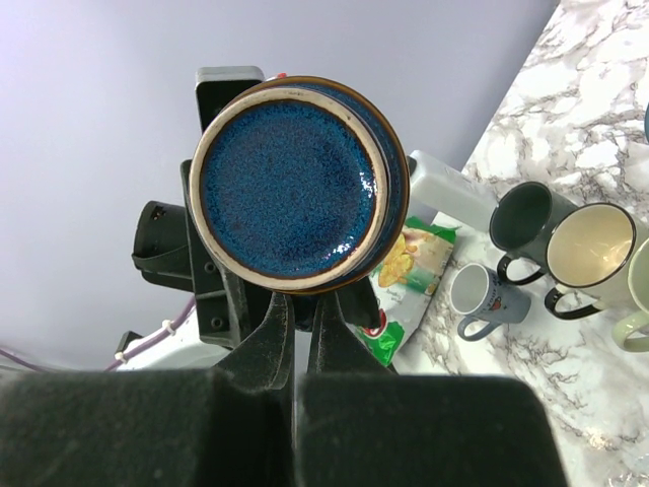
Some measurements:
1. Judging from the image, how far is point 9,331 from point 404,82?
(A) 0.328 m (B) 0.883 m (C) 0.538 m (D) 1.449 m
B
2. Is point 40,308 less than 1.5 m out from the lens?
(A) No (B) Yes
B
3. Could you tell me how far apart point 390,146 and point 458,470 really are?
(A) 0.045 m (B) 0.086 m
B
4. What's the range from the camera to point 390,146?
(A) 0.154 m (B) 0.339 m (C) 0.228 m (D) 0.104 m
D
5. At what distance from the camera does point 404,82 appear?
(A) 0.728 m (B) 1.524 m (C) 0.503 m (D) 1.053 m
A
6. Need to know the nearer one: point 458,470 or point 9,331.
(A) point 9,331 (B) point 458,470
B
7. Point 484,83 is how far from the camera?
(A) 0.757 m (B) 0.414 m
A
